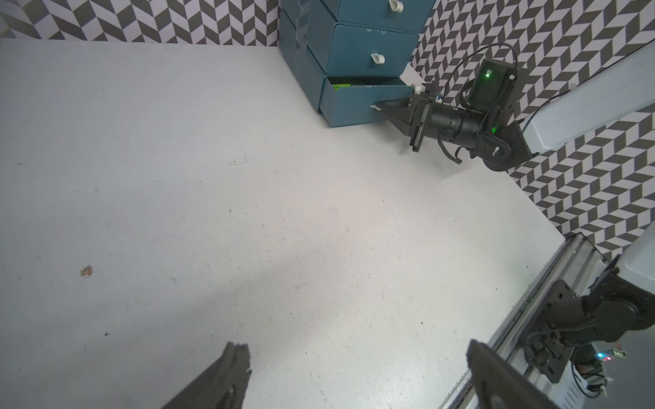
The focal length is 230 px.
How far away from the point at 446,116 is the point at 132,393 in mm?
523

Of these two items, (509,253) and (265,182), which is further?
(509,253)

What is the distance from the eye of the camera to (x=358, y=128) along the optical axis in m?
0.499

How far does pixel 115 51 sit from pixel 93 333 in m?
0.428

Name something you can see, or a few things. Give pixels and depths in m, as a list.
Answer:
- small white knob (374, 106): 0.463 m

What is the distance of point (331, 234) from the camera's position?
1.155 feet

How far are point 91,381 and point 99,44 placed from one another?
479mm

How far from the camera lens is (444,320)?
1.122ft

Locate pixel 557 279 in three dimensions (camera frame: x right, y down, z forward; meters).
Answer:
(0.424, 0.115, 0.460)

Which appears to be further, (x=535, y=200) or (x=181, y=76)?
(x=535, y=200)

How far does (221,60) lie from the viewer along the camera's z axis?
461mm

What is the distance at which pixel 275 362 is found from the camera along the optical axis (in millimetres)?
253

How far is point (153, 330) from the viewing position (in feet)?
0.766

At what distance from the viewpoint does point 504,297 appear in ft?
1.321

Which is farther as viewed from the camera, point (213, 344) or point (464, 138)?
point (464, 138)

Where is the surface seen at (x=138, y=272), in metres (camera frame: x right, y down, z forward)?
(-0.229, 0.056, 0.252)

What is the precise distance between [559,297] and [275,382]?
0.516 metres

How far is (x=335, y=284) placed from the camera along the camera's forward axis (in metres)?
0.315
